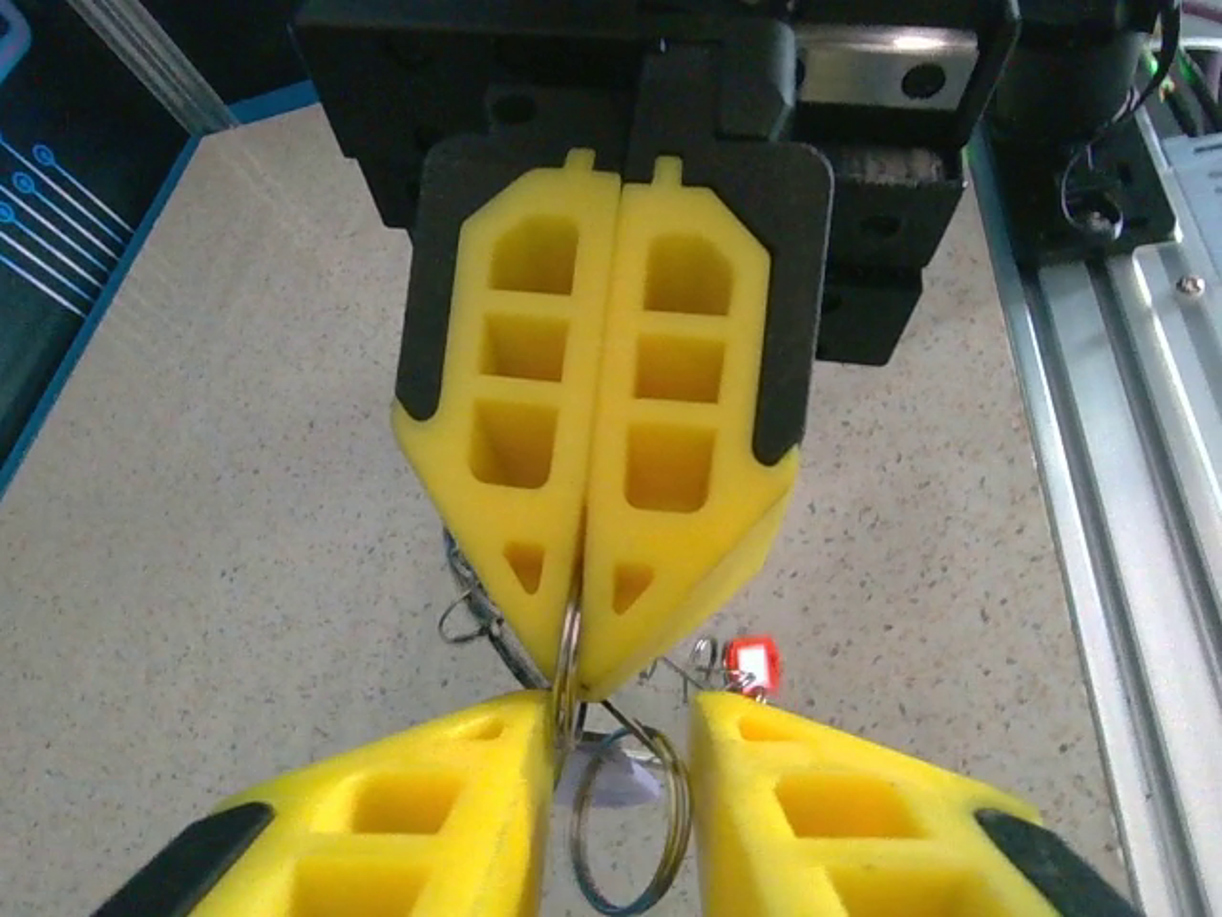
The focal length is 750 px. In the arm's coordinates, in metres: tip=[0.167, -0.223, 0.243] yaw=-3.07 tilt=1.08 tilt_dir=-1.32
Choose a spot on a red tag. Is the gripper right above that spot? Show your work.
Red tag: pixel (751, 665)
Going straight down, the gripper lands at: (620, 730)
Error right in the image ≈ -0.018 m (as if seen from straight overhead; perspective puts the point's pixel right of the landing spot)
Error up in the image ≈ 0.077 m
Image right, in the arm's axes = (cos(yaw), sin(yaw)) = (cos(-3.07), sin(-3.07)) = (-0.997, -0.072)
Image up, in the arm's axes = (-sin(yaw), cos(yaw)) = (0.072, -0.997)
Move = error right × image right + error up × image up = -0.018 × (-0.997, -0.072) + 0.077 × (0.072, -0.997) = (0.023, -0.075) m
Goal = tip + move = (0.167, -0.223) + (0.023, -0.075) = (0.190, -0.298) m
Length of the move = √(0.023² + (-0.075)²) = 0.078 m
Lined up (within 0.02 m)? 0.078 ≥ 0.02, so no
